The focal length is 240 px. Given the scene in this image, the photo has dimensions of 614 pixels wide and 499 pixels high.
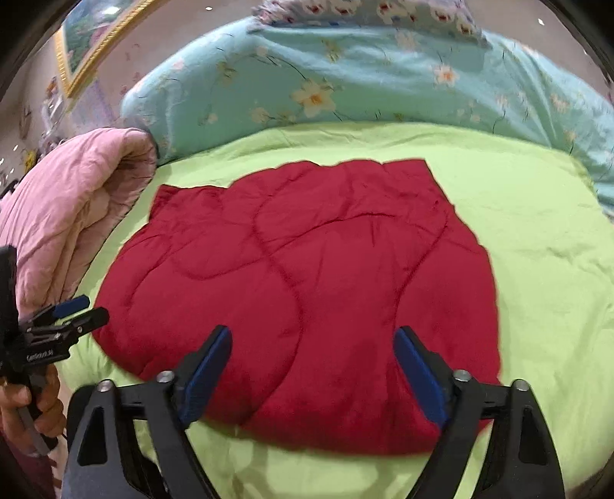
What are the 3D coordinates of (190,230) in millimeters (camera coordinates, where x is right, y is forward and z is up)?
(-149, 264, 38)

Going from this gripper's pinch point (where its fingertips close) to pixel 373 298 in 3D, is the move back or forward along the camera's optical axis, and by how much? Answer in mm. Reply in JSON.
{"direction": "forward", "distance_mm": 26}

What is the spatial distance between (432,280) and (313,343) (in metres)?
0.10

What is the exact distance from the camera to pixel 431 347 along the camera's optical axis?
126 millimetres

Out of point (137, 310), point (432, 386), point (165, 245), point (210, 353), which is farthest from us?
point (165, 245)

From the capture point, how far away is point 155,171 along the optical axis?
636 millimetres

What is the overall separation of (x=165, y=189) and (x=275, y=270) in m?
0.32

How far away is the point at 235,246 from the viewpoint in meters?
0.21

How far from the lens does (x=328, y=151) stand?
0.49 meters

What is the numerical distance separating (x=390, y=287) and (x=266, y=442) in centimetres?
17.0

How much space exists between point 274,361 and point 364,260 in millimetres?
97

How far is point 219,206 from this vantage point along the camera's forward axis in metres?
0.30

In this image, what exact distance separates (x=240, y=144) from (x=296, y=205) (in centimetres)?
43.4

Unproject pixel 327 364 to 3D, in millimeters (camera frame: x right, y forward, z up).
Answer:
(10, 136, -63)

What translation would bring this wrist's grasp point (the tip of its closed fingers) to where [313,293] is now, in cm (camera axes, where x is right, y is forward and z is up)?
(0.1, 3.6, 1.4)

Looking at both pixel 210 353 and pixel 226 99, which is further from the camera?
pixel 226 99

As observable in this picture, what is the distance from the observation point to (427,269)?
0.534 ft

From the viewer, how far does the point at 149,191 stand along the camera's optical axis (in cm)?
58.8

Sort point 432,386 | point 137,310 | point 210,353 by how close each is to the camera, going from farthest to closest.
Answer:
point 137,310 > point 210,353 > point 432,386

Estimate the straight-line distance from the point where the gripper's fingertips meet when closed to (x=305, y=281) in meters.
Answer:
0.05

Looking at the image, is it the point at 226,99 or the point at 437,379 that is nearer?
the point at 437,379

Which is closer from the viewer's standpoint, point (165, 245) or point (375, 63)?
point (165, 245)

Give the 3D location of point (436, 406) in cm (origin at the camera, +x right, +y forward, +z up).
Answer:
(4.3, 6.2, -5.0)

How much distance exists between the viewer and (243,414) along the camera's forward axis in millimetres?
143

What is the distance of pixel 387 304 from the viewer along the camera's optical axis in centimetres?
15.1

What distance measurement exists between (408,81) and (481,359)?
0.55 metres

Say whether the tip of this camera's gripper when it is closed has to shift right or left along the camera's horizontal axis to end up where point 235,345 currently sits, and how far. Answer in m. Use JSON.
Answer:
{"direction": "left", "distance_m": 0.054}
